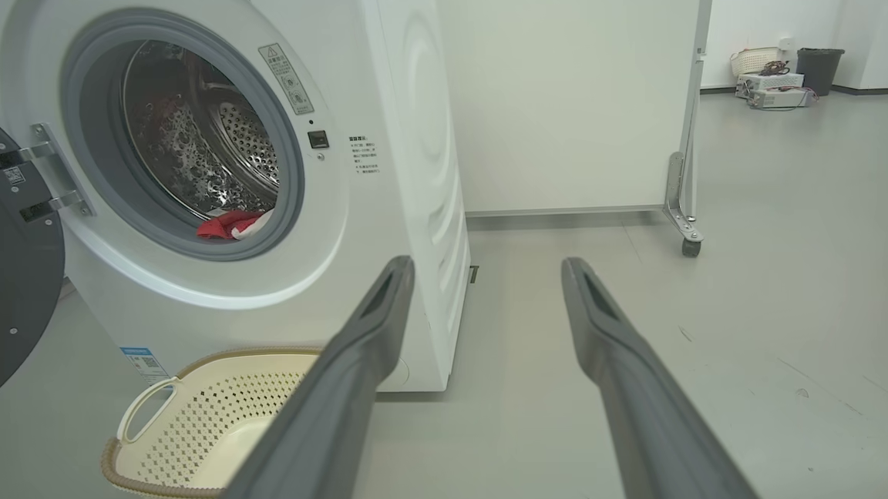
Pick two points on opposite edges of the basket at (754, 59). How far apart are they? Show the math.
True size ≈ 36.0 cm
Edges: (732, 65), (779, 53)
Apparent size = sqrt((779 - 732)^2 + (65 - 53)^2) = 49 px
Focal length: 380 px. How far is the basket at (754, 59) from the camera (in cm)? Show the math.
Distance = focal length * true size / apparent size = 380 * 36.0 / 49 = 279.2 cm
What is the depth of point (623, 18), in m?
0.91
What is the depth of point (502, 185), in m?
1.16
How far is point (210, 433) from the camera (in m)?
0.64
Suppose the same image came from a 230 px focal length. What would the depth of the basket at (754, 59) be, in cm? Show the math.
Distance = focal length * true size / apparent size = 230 * 36.0 / 49 = 169.0 cm
